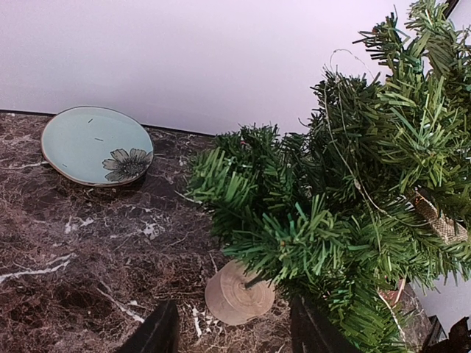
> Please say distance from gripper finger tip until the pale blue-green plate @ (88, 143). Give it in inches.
Looks like 15.4 in.
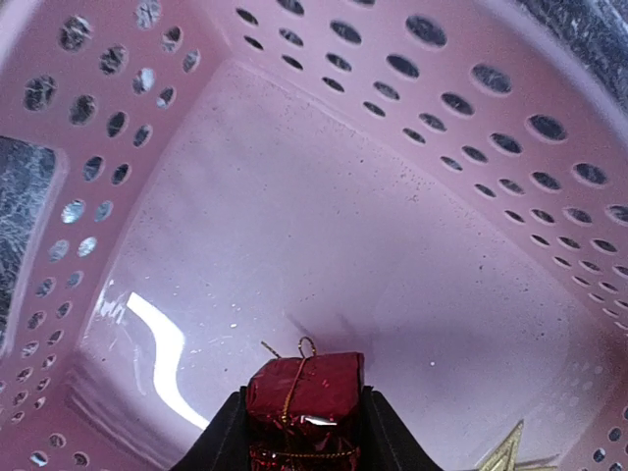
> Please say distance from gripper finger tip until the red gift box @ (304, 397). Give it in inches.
Looks like 0.5 in.
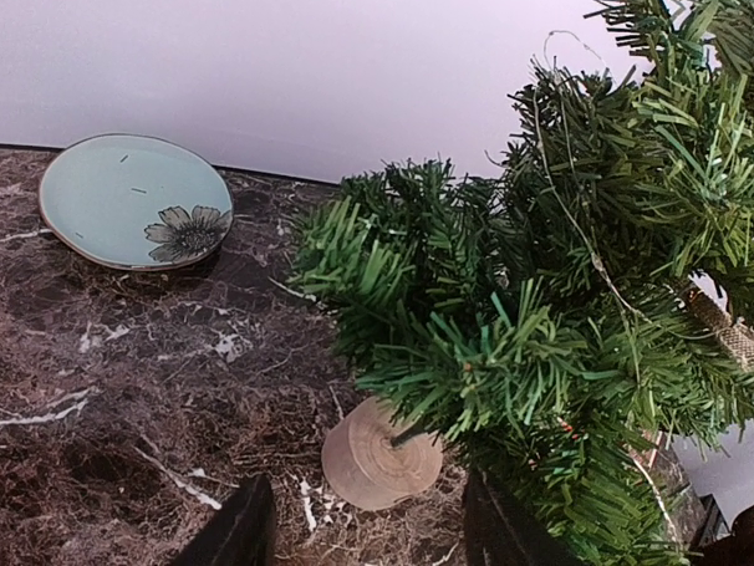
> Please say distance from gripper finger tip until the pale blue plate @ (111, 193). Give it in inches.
Looks like 15.4 in.
